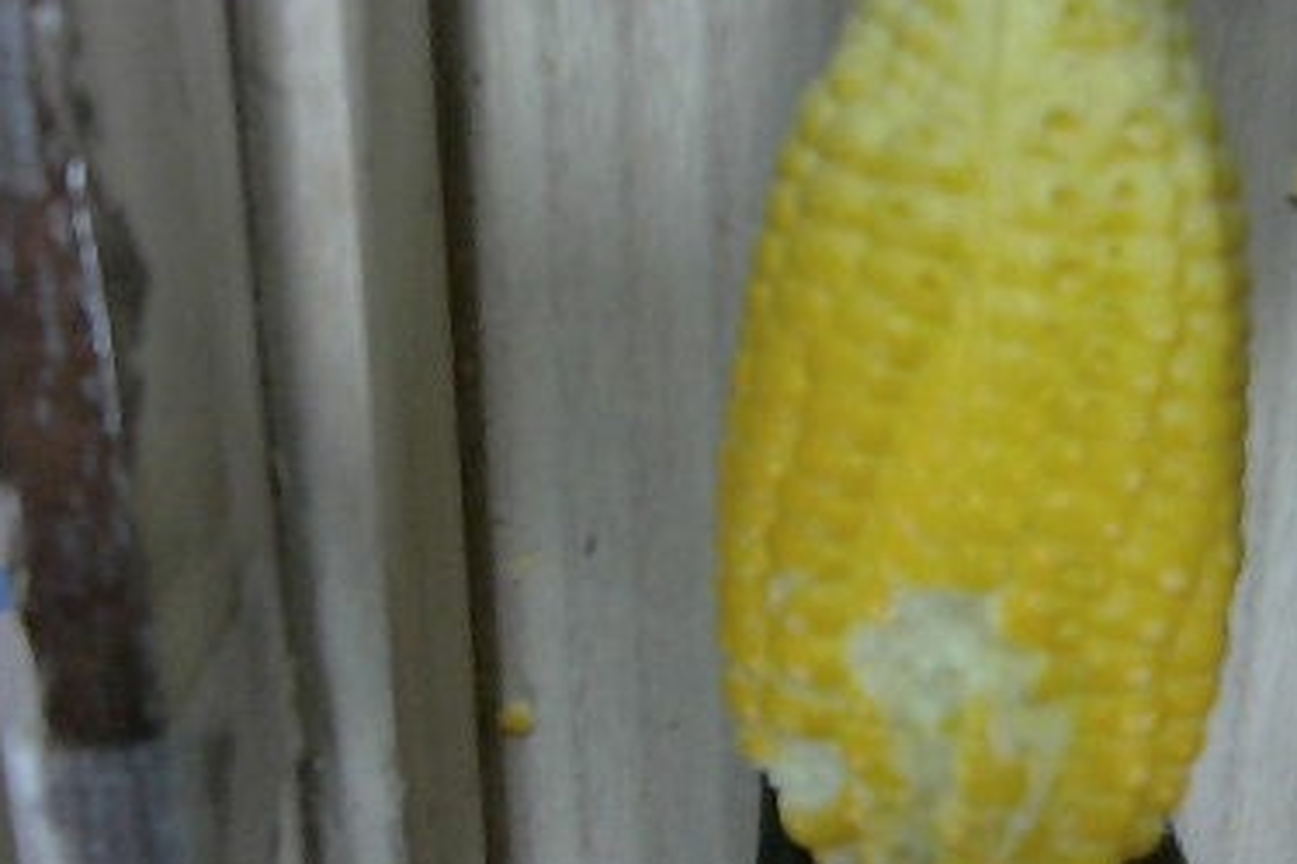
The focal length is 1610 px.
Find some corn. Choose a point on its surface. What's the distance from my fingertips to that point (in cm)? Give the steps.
Where the fingertips would meet: pixel (952, 857), depth ~ 16.0 cm
Corn: pixel (983, 432), depth ~ 11.9 cm
Forward = object depth - fingertip depth = 11.9 - 16.0 = -4.1 cm
Right of the fingertips ~ -0.1 cm
Down from the fingertips ~ -4.6 cm
Distance = sqrt(forward**2 + right**2 + down**2) = sqrt((-4.1)**2 + (-0.1)**2 + (-4.6)**2) = 6.2 cm
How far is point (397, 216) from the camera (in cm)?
15.7
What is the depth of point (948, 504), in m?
0.12
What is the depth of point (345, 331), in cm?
14.5
